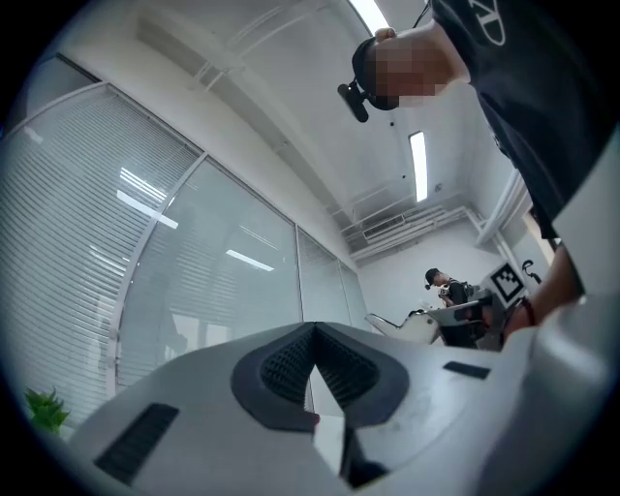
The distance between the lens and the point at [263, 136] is 1.83 meters.
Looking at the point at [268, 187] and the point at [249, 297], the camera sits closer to the point at [249, 297].
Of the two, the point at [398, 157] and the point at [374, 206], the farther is the point at [374, 206].
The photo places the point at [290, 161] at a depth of 2.23 meters.
